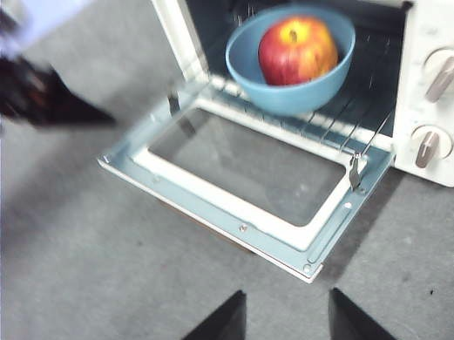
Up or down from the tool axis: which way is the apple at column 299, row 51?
You'd move up.
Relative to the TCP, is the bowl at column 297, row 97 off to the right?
yes
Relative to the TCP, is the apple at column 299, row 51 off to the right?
yes
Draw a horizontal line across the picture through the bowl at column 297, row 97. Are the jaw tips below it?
Yes.
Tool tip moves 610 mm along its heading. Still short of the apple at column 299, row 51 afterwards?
no
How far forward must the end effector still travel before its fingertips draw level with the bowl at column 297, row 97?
Around 256 mm forward.
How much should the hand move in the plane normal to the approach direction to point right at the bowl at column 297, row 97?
Move 10 mm right and 38 mm up.
